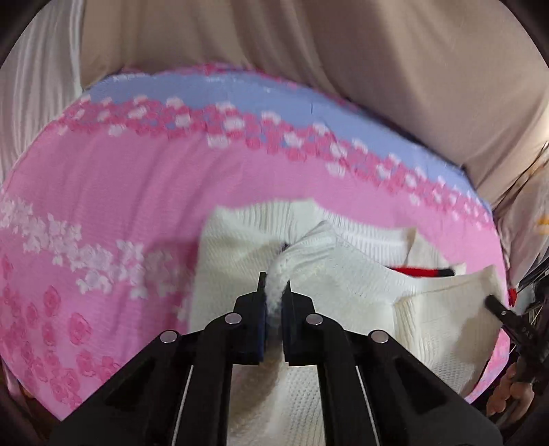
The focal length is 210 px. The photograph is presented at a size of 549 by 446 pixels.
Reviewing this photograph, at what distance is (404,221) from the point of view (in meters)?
0.32

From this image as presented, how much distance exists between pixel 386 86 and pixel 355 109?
0.12 m

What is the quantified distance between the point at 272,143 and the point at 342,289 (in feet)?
0.79

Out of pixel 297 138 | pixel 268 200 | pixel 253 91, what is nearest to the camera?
pixel 268 200

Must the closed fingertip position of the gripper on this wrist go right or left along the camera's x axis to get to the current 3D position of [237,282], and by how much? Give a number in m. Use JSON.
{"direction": "left", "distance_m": 0.027}

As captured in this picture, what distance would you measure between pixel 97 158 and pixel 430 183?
2.240 ft

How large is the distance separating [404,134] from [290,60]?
391mm

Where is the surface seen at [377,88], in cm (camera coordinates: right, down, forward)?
(26.2, -34.0, 40.8)

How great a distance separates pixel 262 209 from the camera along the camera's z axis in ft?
0.74

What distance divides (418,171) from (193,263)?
517 millimetres

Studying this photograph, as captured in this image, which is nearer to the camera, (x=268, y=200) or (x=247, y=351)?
(x=247, y=351)

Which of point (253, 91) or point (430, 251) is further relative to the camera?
point (253, 91)

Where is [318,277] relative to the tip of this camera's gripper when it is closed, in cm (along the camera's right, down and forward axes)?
(3.9, 1.4, 4.9)

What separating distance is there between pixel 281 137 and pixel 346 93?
0.33 meters

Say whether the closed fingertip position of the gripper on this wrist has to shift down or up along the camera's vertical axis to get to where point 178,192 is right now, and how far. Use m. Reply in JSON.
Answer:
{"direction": "up", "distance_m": 0.070}

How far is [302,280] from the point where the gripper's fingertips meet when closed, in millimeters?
47

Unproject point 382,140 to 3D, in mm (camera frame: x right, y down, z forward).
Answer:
(262, -199, 436)

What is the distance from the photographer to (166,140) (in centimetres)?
27.0

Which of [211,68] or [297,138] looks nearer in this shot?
[297,138]

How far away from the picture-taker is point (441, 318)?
216 millimetres

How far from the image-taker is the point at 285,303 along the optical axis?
0.317ft

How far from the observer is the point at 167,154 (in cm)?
25.7

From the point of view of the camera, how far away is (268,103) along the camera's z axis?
381mm

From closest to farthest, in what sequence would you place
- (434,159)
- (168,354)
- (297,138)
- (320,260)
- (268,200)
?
(168,354), (320,260), (268,200), (297,138), (434,159)

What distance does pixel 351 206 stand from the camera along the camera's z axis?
0.971ft

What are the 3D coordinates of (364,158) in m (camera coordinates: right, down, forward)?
(0.177, -0.125, 0.371)

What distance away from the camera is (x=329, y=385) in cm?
4.6
